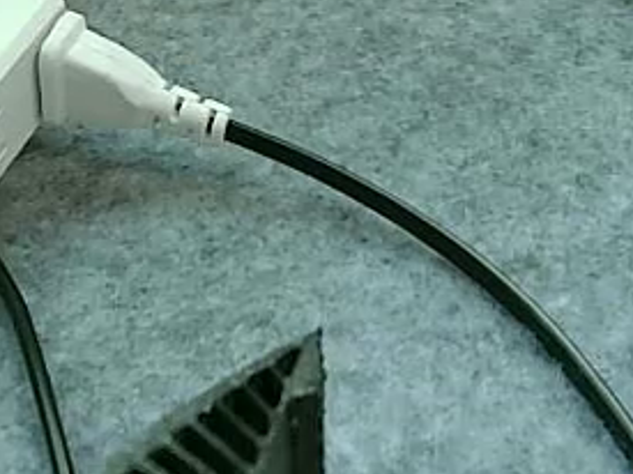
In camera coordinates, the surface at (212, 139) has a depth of 21.4 cm.
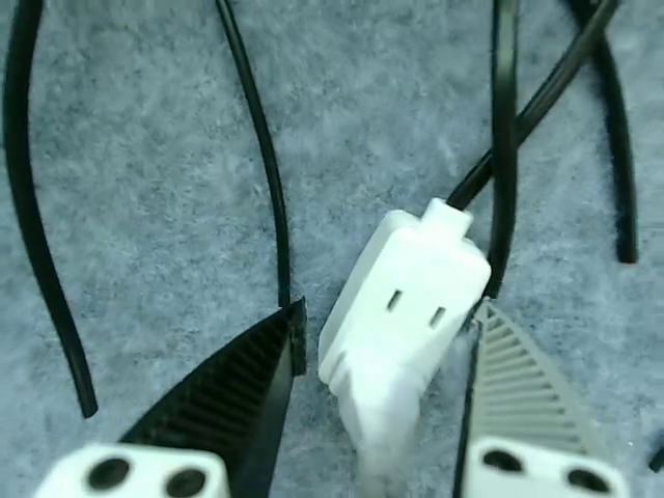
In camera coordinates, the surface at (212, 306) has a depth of 13.9 cm.
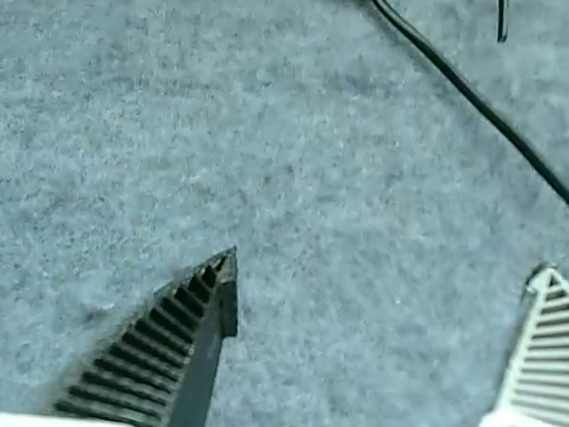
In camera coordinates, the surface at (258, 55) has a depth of 22.4 cm.
